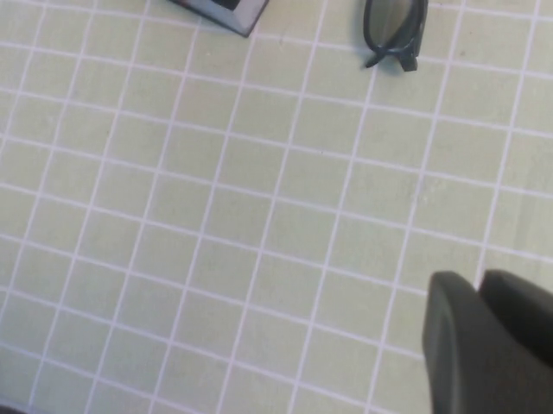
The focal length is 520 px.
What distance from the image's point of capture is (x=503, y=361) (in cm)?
7.9

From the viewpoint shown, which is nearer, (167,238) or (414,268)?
(414,268)

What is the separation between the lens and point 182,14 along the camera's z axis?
0.435m

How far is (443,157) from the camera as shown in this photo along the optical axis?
37.4 centimetres

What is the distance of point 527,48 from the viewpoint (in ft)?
1.217

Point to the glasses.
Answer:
(396, 26)

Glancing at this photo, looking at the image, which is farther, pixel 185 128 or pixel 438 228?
pixel 185 128

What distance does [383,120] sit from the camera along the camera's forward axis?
388mm

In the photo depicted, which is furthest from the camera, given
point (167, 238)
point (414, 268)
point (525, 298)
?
point (167, 238)

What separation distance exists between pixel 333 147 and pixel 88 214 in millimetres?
206

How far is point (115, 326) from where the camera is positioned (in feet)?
1.354

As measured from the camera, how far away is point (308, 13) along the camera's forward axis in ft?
1.357

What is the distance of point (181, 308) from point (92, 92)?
19.2 centimetres

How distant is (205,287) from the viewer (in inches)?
15.78

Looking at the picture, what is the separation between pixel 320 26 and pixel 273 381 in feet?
0.892

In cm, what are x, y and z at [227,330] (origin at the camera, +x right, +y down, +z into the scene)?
(-3.5, 8.4, 39.2)

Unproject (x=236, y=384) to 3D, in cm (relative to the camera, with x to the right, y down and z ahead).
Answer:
(-2.8, 12.2, 38.5)

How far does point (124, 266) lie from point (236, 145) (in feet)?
0.431
